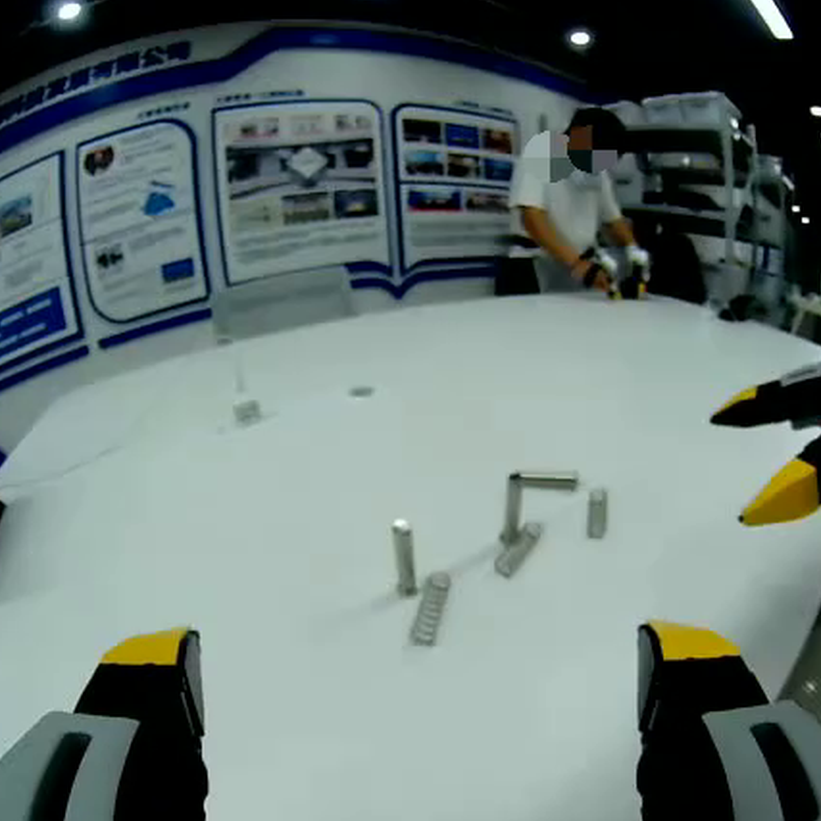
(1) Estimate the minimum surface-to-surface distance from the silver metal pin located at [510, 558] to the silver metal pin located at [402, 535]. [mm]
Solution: Approx. 58mm
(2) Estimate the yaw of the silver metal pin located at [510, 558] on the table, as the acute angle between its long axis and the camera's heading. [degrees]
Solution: Approx. 40°
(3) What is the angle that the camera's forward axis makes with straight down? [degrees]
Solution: Approx. 66°
